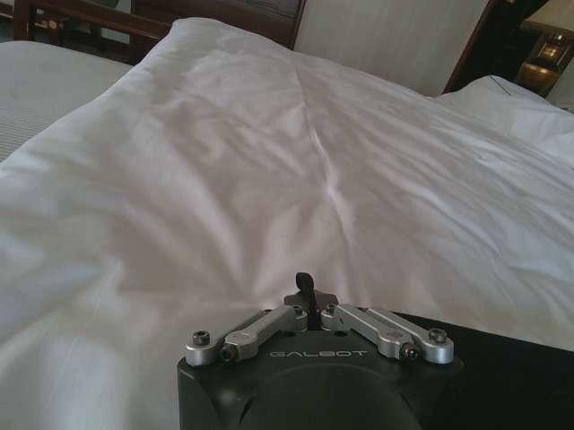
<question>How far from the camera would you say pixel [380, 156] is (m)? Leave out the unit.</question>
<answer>0.529</answer>
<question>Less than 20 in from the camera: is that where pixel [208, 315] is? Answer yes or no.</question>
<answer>yes</answer>
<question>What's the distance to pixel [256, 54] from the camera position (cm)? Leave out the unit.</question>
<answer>95.7</answer>
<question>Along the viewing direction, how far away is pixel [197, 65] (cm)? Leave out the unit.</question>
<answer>72.0</answer>
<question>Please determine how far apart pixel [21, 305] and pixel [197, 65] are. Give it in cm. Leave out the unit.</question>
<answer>65.6</answer>
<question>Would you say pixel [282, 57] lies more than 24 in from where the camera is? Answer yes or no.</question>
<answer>yes</answer>
